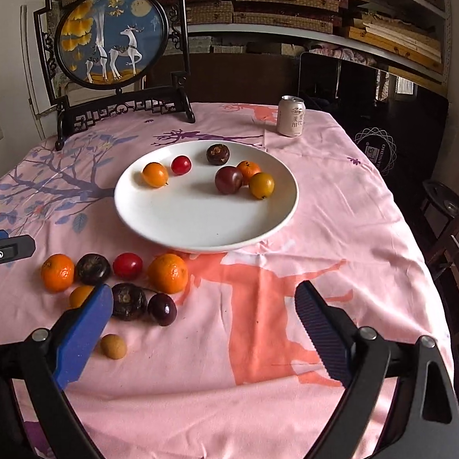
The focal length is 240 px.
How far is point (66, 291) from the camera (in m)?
0.24
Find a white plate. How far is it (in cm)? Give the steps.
Location: (201, 229)
Opposite edges: (113, 196), (299, 196)
Size in pixels = 299 − 113 = 186 px
Physical size ≈ 24.8 cm
Distance = focal length × physical size ÷ size in pixels = 240 × 24.8 ÷ 186 = 32.0 cm
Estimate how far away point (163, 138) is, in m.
0.51
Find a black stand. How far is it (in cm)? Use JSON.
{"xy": [114, 52], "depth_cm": 49.0}
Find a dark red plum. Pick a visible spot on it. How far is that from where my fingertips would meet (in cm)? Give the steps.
Where the fingertips would meet: at (207, 284), depth ≈ 12.9 cm
Dark red plum: at (229, 180), depth ≈ 32.9 cm
Forward = object depth − fingertip depth = 32.9 − 12.9 = 20.0 cm
Right of the fingertips ≈ 3.2 cm
Down from the fingertips ≈ -8.8 cm
Total distance = √(forward² + right² + down²) = √(20.0² + 3.2² + (-8.8)²) = 22.1 cm
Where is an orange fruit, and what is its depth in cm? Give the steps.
Location: (155, 174)
Opposite edges: (150, 162), (159, 187)
Size in pixels = √((159 − 150)² + (187 − 162)²) = 27 px
Physical size ≈ 4.1 cm
Distance = focal length × physical size ÷ size in pixels = 240 × 4.1 ÷ 27 = 36.4 cm
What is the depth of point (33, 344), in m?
0.06
